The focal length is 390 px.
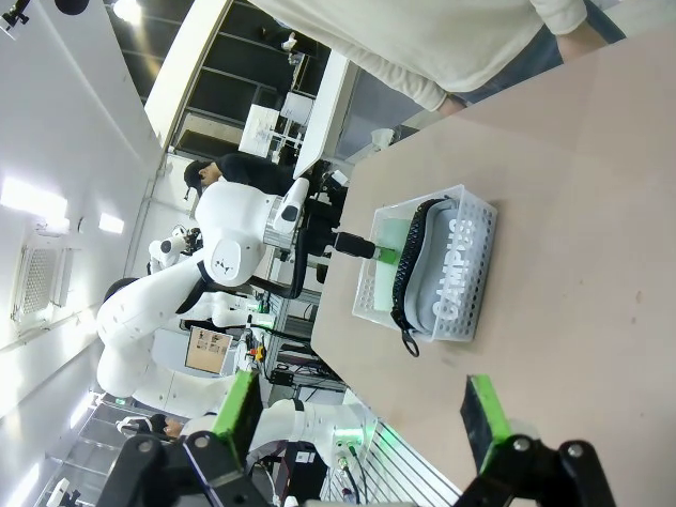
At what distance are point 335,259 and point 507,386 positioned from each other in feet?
2.599

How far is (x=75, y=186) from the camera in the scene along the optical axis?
263.4 cm

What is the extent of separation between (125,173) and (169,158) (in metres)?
1.168

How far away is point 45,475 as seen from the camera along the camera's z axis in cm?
232.6

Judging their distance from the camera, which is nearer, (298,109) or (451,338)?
(451,338)

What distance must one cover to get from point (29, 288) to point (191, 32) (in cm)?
398.0

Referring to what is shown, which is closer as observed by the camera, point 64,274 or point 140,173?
point 64,274

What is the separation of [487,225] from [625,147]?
226 mm

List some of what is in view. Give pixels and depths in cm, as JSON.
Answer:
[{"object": "basket", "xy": [445, 277], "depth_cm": 50.8}]

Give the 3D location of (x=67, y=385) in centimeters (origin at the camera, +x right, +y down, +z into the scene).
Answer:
(-274.9, 132.6, 308.8)

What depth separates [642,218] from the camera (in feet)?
0.964

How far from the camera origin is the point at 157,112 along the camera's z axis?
454.8 centimetres

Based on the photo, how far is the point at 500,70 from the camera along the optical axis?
1.885 feet

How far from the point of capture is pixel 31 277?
2.174 metres

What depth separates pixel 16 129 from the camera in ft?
5.243

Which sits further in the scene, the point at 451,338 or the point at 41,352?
the point at 41,352

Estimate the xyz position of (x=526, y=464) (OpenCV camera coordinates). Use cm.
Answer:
(5.0, 5.6, 8.3)

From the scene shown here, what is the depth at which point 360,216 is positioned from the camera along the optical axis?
1046mm
